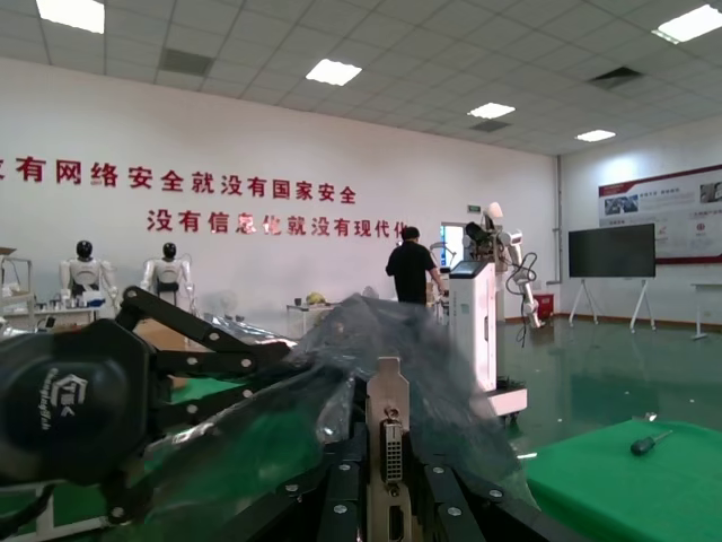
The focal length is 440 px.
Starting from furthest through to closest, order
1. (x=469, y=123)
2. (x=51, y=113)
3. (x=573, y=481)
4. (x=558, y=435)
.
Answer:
(x=469, y=123)
(x=51, y=113)
(x=558, y=435)
(x=573, y=481)

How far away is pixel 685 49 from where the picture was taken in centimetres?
477.8

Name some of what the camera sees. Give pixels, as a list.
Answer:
- graphics card (389, 435)

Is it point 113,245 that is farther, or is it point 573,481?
point 113,245

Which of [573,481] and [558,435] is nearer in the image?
[573,481]

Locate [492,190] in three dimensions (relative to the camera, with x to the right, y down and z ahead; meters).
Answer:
(2.280, -1.477, 7.814)

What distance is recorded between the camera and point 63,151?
4.914m

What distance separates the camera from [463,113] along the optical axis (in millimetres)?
6420

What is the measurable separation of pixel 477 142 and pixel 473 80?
2.248 m

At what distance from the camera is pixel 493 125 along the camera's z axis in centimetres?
686.2

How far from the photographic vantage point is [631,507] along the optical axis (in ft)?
2.640

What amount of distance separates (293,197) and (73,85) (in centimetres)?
284.0

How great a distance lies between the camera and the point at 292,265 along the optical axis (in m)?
6.150

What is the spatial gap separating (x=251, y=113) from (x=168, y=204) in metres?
1.663

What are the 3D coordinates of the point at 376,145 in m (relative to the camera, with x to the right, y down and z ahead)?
(0.197, -1.984, 6.822)

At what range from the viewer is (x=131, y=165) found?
5.246 metres

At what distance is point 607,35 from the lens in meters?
4.522

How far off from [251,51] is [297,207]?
6.911ft
